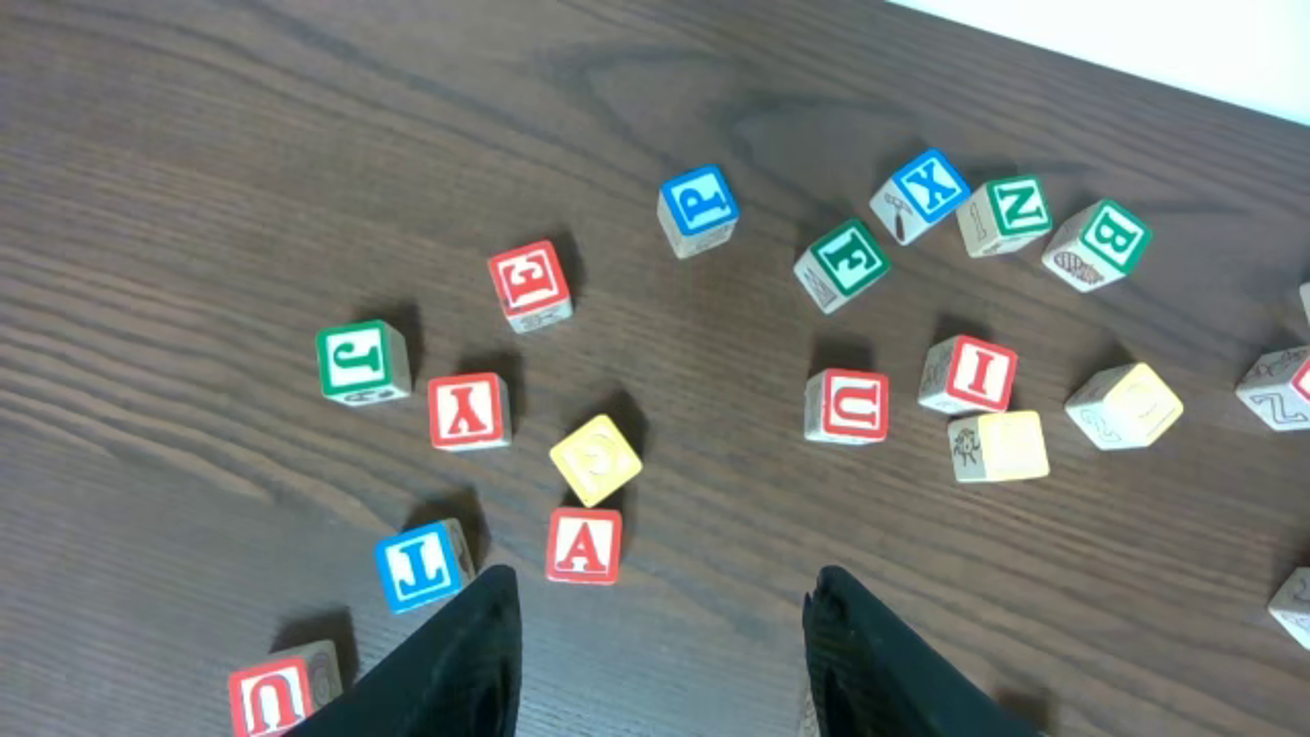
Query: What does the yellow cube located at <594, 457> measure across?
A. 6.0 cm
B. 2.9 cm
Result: B
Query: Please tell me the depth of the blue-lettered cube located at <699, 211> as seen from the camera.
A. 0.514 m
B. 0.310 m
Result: B
